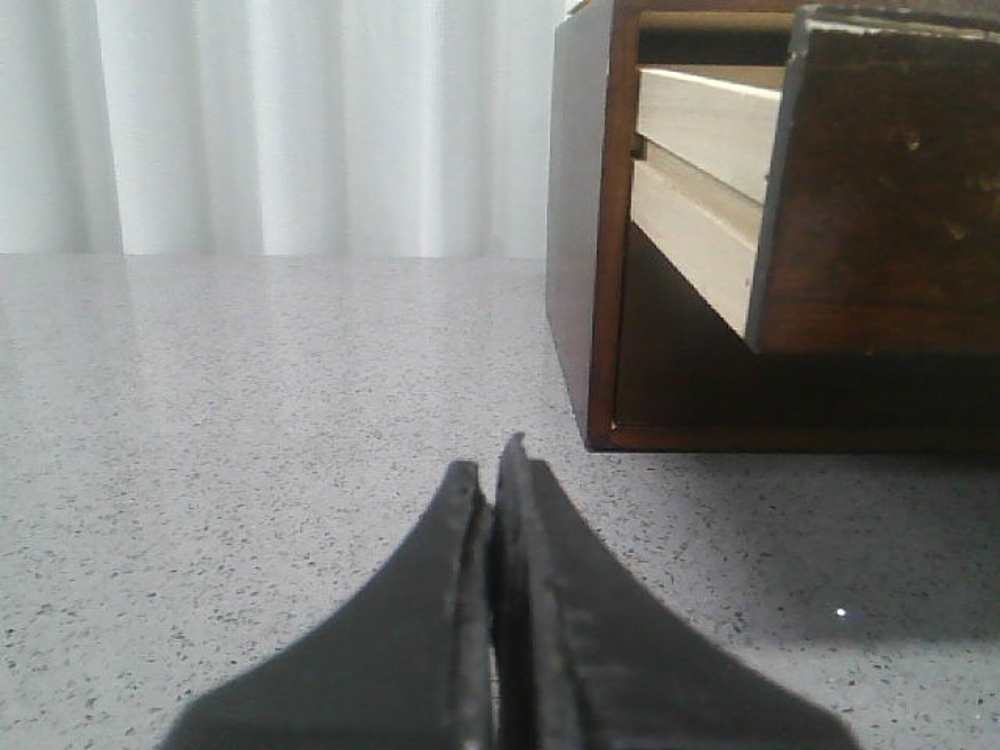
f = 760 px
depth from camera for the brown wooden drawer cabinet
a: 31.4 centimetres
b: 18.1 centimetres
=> b
